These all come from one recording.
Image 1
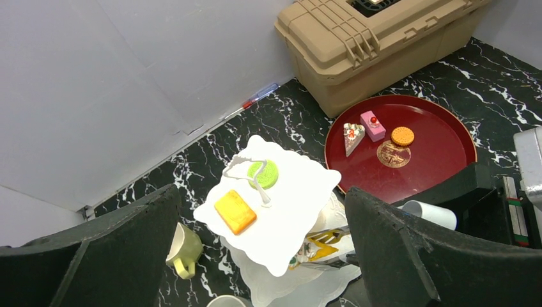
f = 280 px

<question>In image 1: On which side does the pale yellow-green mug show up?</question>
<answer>Left.</answer>
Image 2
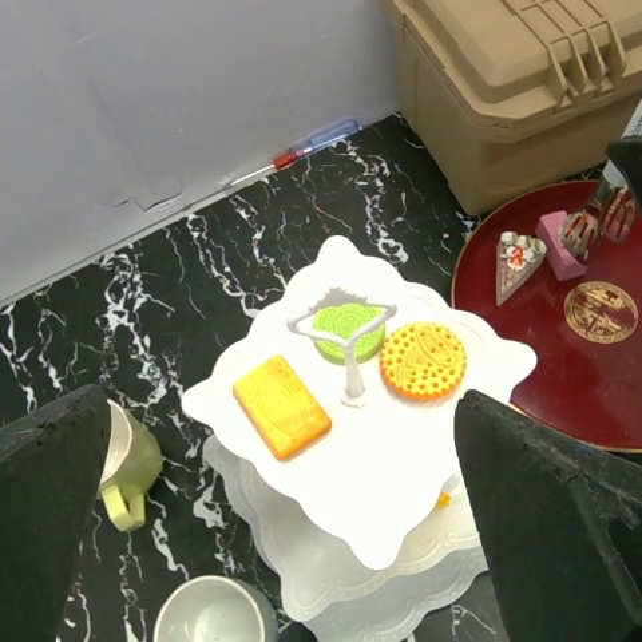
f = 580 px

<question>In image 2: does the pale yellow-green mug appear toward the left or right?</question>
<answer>Left.</answer>
